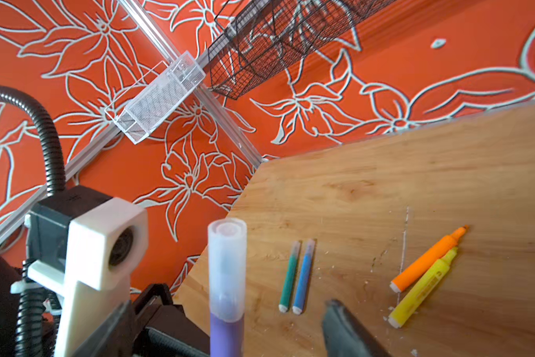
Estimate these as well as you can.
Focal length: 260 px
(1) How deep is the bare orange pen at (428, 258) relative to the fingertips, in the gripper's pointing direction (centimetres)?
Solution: The bare orange pen at (428, 258) is 19.2 centimetres ahead.
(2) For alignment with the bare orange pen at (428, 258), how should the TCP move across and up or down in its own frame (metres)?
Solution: The sideways and vertical offset from the gripper's axis to the bare orange pen at (428, 258) is 0.263 metres right and 0.171 metres down.
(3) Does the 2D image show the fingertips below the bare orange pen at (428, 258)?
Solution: Yes.
